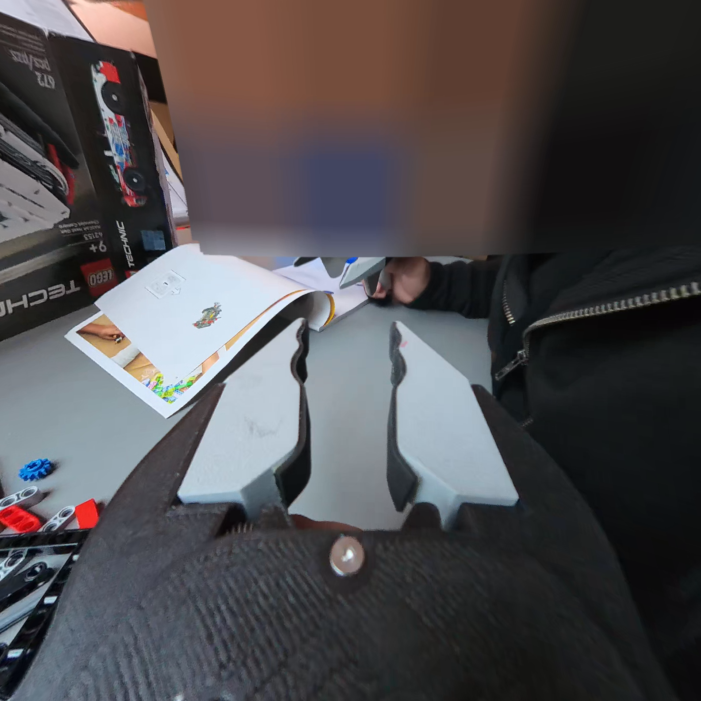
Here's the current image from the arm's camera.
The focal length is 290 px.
1. The surface at x=289, y=461 vs the surface at x=689, y=698: is the first one nearer the camera?
Options: No | Yes
Yes
2. Find the depth of the surface at x=29, y=172.
Options: 28.8 centimetres | 303.5 centimetres | 138.4 centimetres | 63.1 centimetres
28.8 centimetres
3. What's the distance from my viewpoint to the black zipped jacket @ x=606, y=379?
Options: 6.3 centimetres | 16.7 centimetres | 10.3 centimetres
16.7 centimetres
4. What is the distance between the blue gear @ x=36, y=470 and the black zipped jacket @ x=606, y=379, measured point to point?
Options: 66.6 centimetres | 17.4 centimetres | 34.0 centimetres
34.0 centimetres
5. Is the camera more than 8 centimetres away from the blue gear @ x=36, y=470?
Options: No | Yes
Yes
6. What's the depth of the surface at x=6, y=55 in this frame?
Options: 25.5 centimetres | 18.1 centimetres
25.5 centimetres
